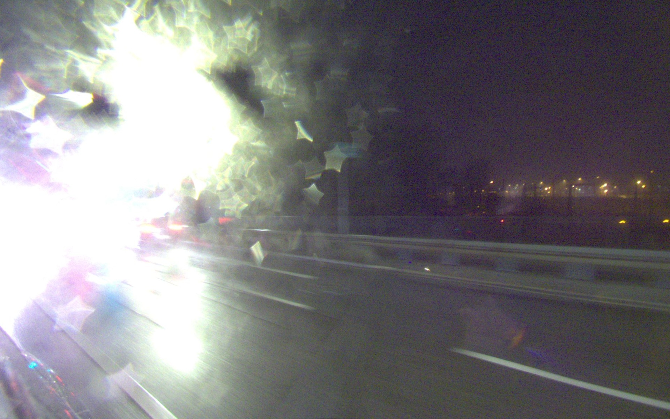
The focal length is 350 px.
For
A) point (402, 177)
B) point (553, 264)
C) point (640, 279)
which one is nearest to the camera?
point (640, 279)

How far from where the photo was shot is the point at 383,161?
19.5 meters

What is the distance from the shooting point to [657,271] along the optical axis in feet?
21.9

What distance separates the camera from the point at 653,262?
573cm

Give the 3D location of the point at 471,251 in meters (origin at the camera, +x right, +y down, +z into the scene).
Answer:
(3.21, 0.95, 7.89)

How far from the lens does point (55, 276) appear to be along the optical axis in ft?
28.3

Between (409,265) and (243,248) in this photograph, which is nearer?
(409,265)

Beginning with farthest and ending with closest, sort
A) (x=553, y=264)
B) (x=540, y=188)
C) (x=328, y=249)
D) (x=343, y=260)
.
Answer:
(x=540, y=188), (x=328, y=249), (x=343, y=260), (x=553, y=264)

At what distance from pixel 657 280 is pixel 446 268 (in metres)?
3.70

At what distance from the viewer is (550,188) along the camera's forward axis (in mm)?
36054

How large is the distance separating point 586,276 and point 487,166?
64750mm

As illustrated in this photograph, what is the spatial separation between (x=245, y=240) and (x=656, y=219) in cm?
1352

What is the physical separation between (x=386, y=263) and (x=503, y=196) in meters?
58.2

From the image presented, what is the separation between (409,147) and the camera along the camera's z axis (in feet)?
189

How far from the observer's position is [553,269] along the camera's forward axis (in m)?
7.55

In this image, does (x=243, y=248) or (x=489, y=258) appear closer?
(x=489, y=258)

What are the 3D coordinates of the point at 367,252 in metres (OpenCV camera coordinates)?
(1.11, 1.27, 10.18)

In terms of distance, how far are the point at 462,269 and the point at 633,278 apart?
3.02 metres

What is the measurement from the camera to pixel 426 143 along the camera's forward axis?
51461mm

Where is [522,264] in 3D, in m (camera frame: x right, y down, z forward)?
(4.46, 1.27, 8.05)

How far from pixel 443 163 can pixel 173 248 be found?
160ft

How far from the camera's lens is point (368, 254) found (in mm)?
10000

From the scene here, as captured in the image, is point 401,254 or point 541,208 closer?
point 401,254
